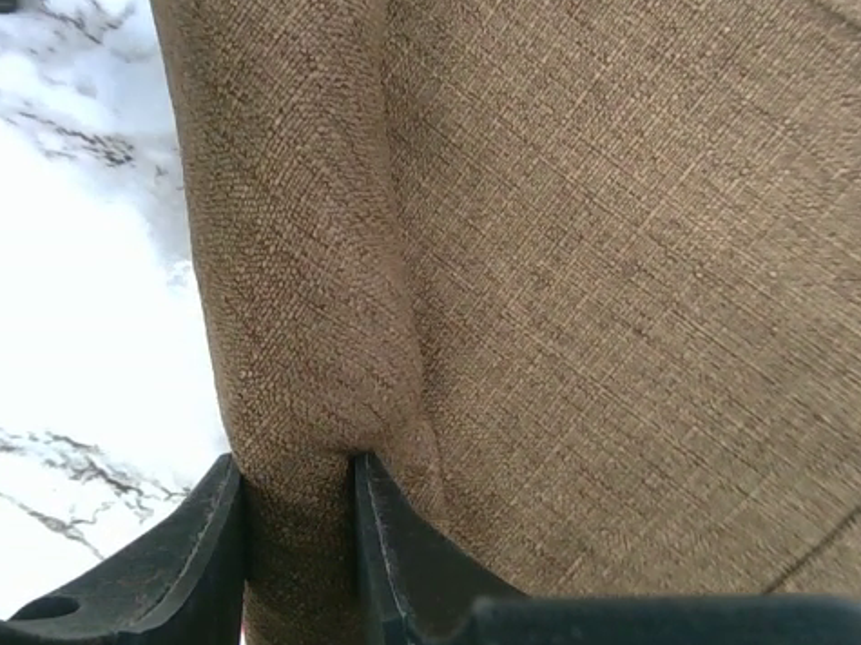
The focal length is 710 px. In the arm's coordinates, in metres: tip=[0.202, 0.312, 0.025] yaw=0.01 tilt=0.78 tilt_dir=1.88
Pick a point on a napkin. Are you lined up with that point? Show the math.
Napkin: pixel (619, 267)
Spot straight below the gripper: (304, 472)
Error right in the image ≈ 0.061 m
Error up in the image ≈ 0.041 m
Image right, in the arm's axes = (cos(yaw), sin(yaw)) = (cos(0.01), sin(0.01)) = (1.000, 0.010)
Image up, in the arm's axes = (-sin(yaw), cos(yaw)) = (-0.010, 1.000)
Move = error right × image right + error up × image up = 0.061 × (1.000, 0.010) + 0.041 × (-0.010, 1.000) = (0.061, 0.042) m
Target = tip + move = (0.202, 0.312) + (0.061, 0.042) = (0.263, 0.354) m
Length of the move = √(0.061² + 0.042²) = 0.074 m
Lined up (within 0.02 m)? 0.074 ≥ 0.02, so no
